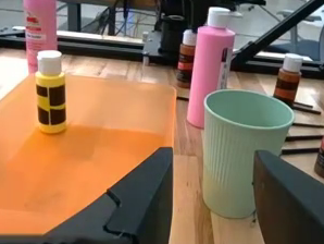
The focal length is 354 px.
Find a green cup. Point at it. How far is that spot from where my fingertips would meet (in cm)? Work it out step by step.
Where the fingertips would meet: at (215, 171), depth ≈ 11.0 cm
Green cup: at (246, 150), depth ≈ 31.6 cm
Ahead = object depth - fingertip depth = 31.6 - 11.0 = 20.6 cm
Right of the fingertips ≈ 4.7 cm
Down from the fingertips ≈ 1.8 cm
Distance = sqrt(ahead^2 + right^2 + down^2) = sqrt(20.6^2 + 4.7^2 + 1.8^2) = 21.2 cm
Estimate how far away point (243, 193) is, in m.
0.352
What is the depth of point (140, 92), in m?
0.496
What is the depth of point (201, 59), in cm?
49.5
